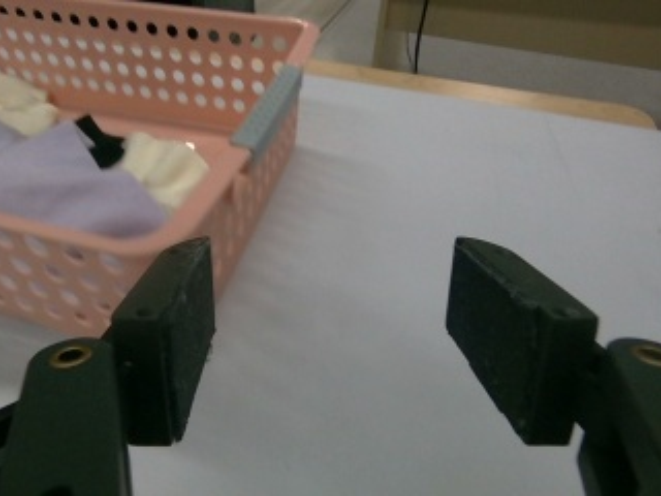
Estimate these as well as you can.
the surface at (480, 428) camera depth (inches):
7.4
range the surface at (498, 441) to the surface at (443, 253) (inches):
4.1
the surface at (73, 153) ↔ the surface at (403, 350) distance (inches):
8.2
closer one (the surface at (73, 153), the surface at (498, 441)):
surface at (498, 441)
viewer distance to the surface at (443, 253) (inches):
10.1
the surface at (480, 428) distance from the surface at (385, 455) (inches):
1.6
